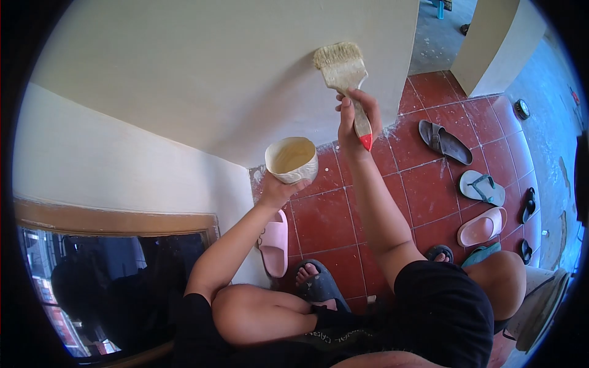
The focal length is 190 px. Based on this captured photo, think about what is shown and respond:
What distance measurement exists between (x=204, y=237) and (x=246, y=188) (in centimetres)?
27.8

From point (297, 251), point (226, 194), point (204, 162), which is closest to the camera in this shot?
point (204, 162)

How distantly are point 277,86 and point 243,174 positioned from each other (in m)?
0.430

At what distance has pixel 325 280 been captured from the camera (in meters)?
0.552

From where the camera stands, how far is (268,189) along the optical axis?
0.386 metres

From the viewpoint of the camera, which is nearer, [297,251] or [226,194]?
[226,194]

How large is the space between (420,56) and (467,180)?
1.915 feet

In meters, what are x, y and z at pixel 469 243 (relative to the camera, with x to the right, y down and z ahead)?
(0.583, 0.223, 0.428)

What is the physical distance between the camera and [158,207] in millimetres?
303

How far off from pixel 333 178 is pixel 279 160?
28.1cm

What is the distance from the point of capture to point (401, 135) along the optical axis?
591 mm

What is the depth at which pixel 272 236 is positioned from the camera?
60.9cm

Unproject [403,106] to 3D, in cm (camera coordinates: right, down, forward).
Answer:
(38.3, -27.5, 59.9)

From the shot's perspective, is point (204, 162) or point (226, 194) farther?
point (226, 194)

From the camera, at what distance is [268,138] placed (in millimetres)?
565

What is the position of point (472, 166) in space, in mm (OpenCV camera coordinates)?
(613, -46, 468)

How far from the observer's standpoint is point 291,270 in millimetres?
612

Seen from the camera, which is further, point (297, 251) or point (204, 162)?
point (297, 251)

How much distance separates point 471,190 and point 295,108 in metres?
0.626

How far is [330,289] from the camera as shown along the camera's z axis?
0.536 m

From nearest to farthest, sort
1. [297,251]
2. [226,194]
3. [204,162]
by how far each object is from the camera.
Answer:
[204,162]
[226,194]
[297,251]

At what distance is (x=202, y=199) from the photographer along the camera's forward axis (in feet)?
1.504

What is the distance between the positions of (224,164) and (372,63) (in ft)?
1.712
